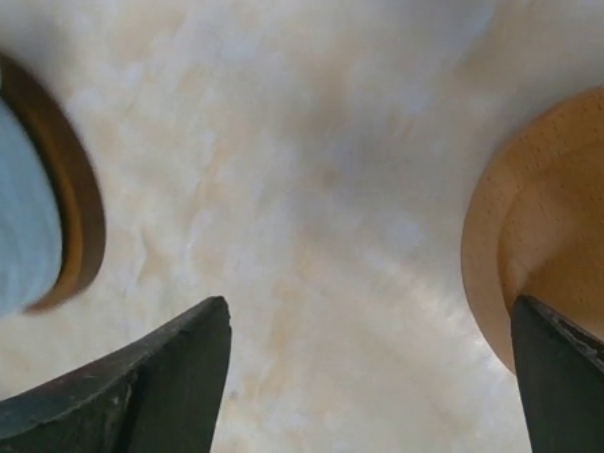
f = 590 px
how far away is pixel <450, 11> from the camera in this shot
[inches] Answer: 5.2 in
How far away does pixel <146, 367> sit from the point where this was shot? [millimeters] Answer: 101 mm
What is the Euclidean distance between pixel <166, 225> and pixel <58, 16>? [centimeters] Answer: 7.5 cm
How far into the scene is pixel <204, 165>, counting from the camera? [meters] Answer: 0.192 m
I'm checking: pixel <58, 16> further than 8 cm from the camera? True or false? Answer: True
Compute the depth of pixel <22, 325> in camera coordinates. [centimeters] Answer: 28.7 cm
